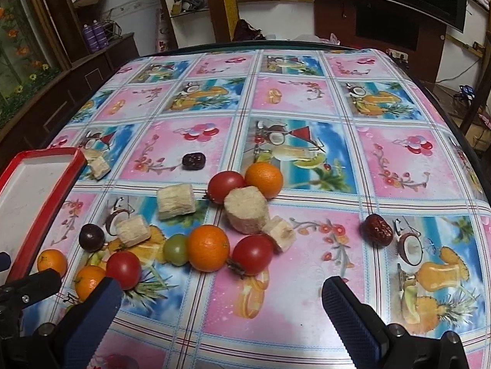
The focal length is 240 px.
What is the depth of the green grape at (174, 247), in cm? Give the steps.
Real span ≈ 2.4 cm
Opposite edges: (173, 235), (176, 265)
Span in the image = √((176 - 173)² + (265 - 235)²) = 30 px
Depth = focal length × real span / span in the image = 240 × 2.4 / 30 = 19.2 cm
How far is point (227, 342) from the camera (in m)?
0.15
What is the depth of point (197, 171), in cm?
25.6
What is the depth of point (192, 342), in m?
0.16
